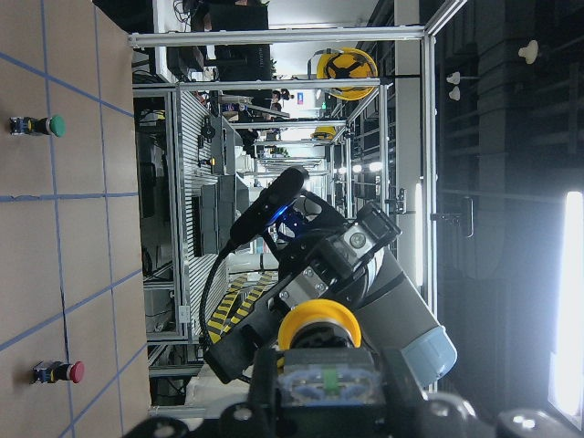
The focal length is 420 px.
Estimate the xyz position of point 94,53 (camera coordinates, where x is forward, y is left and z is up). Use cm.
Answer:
(104.9, 50.2, 41.1)

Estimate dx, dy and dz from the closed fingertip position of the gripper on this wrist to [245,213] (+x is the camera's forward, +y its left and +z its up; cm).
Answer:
(20.0, 5.5, 6.2)

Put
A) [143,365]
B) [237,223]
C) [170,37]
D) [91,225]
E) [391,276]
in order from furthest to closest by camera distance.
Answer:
[143,365]
[170,37]
[91,225]
[391,276]
[237,223]

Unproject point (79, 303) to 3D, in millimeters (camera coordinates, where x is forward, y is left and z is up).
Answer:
(952, 488, -192)

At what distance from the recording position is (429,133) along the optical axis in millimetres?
1332

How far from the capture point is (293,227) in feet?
1.132

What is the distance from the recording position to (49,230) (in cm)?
84.2

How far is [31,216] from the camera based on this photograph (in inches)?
30.76

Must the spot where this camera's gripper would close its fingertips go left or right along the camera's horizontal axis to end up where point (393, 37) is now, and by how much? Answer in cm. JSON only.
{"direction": "right", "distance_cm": 27.6}

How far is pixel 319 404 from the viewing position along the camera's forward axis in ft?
0.392

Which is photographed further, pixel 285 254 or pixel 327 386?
pixel 285 254

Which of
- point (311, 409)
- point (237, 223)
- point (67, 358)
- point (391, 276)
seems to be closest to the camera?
point (311, 409)

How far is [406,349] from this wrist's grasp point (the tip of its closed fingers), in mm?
289

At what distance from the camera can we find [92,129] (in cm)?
103.5

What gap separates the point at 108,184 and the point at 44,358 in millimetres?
467

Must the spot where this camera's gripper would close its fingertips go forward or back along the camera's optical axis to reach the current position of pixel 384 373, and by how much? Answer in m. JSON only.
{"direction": "back", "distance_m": 0.020}

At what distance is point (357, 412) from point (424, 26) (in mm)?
1338

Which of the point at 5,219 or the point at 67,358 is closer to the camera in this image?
the point at 5,219

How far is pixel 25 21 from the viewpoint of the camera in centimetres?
76.8

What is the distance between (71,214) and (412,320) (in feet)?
2.611

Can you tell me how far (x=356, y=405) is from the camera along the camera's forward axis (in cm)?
11.9

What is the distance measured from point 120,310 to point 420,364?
0.978m

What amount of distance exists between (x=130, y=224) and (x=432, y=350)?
41.75 inches

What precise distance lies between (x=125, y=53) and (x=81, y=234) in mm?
594

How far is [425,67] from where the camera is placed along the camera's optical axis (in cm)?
129.6

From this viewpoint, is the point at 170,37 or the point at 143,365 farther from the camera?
the point at 143,365

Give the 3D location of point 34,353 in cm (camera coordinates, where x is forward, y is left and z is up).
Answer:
(78.3, 48.7, -25.2)
